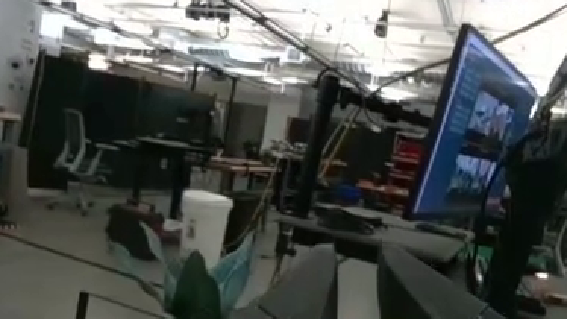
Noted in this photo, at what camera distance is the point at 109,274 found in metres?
3.709

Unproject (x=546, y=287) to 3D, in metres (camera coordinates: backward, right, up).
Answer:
(-1.240, 0.696, -0.339)

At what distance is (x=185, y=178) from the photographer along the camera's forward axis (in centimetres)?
529.7

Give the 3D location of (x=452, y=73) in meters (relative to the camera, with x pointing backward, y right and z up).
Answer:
(-1.031, 0.360, 0.181)

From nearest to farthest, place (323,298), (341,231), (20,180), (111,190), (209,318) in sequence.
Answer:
1. (323,298)
2. (209,318)
3. (341,231)
4. (20,180)
5. (111,190)

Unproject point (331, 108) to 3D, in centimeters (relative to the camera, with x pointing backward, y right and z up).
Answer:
(-134.4, 13.3, 13.7)

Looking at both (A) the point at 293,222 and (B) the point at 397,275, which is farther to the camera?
(A) the point at 293,222

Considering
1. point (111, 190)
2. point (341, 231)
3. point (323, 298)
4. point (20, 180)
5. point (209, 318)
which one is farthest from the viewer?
point (111, 190)

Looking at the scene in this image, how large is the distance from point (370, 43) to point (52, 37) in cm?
353.6

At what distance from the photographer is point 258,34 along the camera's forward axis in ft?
18.652

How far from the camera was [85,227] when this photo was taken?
499.4cm

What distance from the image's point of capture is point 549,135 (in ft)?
1.924

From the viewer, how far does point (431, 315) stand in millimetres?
70

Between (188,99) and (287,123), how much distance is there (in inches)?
44.46

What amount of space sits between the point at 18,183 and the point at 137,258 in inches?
58.51

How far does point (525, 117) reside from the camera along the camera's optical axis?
4.843ft

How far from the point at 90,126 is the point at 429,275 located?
5.624 metres

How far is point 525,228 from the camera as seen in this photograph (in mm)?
654

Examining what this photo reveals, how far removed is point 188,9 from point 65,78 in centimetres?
152.3

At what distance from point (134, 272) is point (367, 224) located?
2.918 m

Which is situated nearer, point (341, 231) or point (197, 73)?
point (341, 231)

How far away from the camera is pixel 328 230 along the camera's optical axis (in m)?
1.269
